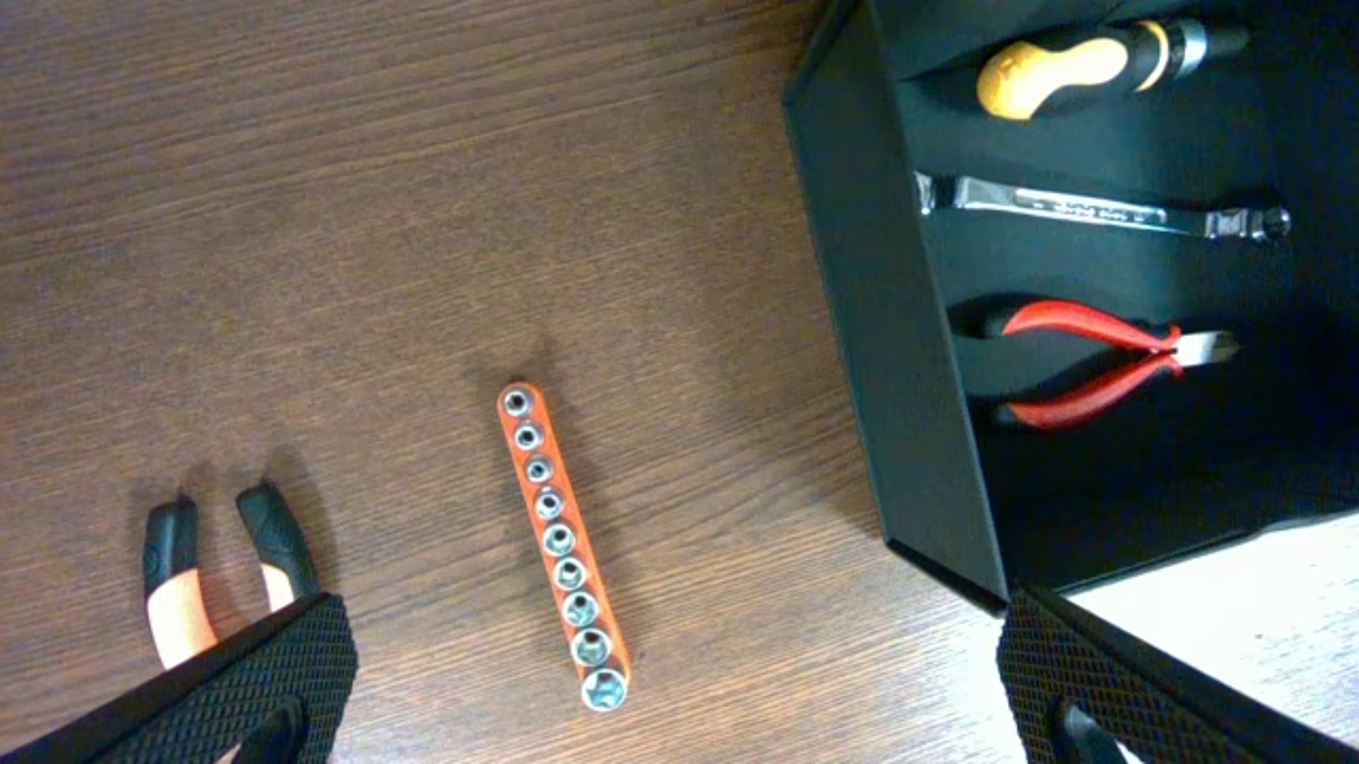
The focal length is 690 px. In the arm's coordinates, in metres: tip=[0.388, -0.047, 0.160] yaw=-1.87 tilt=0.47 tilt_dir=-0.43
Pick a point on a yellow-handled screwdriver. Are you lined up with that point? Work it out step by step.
Yellow-handled screwdriver: at (1073, 62)
Spot straight below the gripper: (649, 475)
Offset right in the image ≈ 0.149 m
Offset up in the image ≈ 0.152 m
Image right, in the arm's axes = (cos(yaw), sin(yaw)) = (cos(-1.87), sin(-1.87)) = (-0.295, -0.956)
Image up, in the arm's axes = (-sin(yaw), cos(yaw)) = (0.956, -0.295)
Move = offset right × image right + offset up × image up = 0.149 × (-0.295, -0.956) + 0.152 × (0.956, -0.295) = (0.101, -0.187) m
Goal = tip + move = (0.388, -0.047) + (0.101, -0.187) = (0.489, -0.234) m
Length of the move = √(0.101² + (-0.187)²) = 0.213 m
Lined up (within 0.02 m)? 0.213 ≥ 0.02, so no
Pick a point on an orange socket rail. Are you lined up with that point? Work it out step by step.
Orange socket rail: at (565, 540)
Spot straight below the gripper: (649, 475)
Offset right in the image ≈ -0.030 m
Offset up in the image ≈ -0.021 m
Image right, in the arm's axes = (cos(yaw), sin(yaw)) = (cos(-1.87), sin(-1.87)) = (-0.295, -0.956)
Image up, in the arm's axes = (-sin(yaw), cos(yaw)) = (0.956, -0.295)
Move = offset right × image right + offset up × image up = -0.030 × (-0.295, -0.956) + (-0.021) × (0.956, -0.295) = (-0.011, 0.035) m
Goal = tip + move = (0.388, -0.047) + (-0.011, 0.035) = (0.377, -0.012) m
Length of the move = √((-0.011)² + 0.035²) = 0.037 m
Lined up (within 0.02 m)? 0.037 ≥ 0.02, so no
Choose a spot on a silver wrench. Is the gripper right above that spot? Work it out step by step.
Silver wrench: at (1094, 209)
Spot straight below the gripper: (649, 475)
Offset right in the image ≈ 0.174 m
Offset up in the image ≈ 0.107 m
Image right, in the arm's axes = (cos(yaw), sin(yaw)) = (cos(-1.87), sin(-1.87)) = (-0.295, -0.956)
Image up, in the arm's axes = (-sin(yaw), cos(yaw)) = (0.956, -0.295)
Move = offset right × image right + offset up × image up = 0.174 × (-0.295, -0.956) + 0.107 × (0.956, -0.295) = (0.051, -0.198) m
Goal = tip + move = (0.388, -0.047) + (0.051, -0.198) = (0.439, -0.245) m
Length of the move = √(0.051² + (-0.198)²) = 0.204 m
Lined up (within 0.02 m)? 0.204 ≥ 0.02, so no
